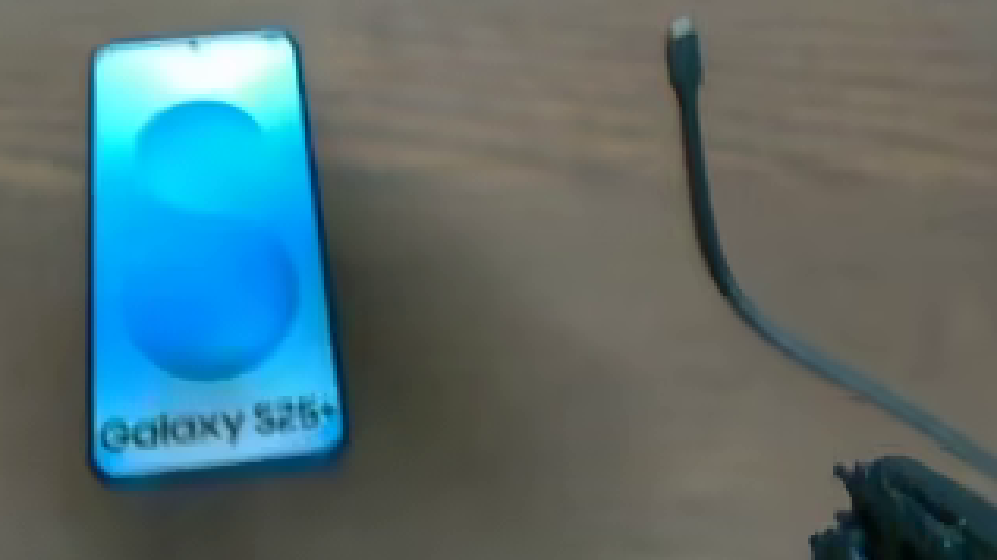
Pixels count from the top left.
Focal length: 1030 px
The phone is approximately 73 millimetres in width.
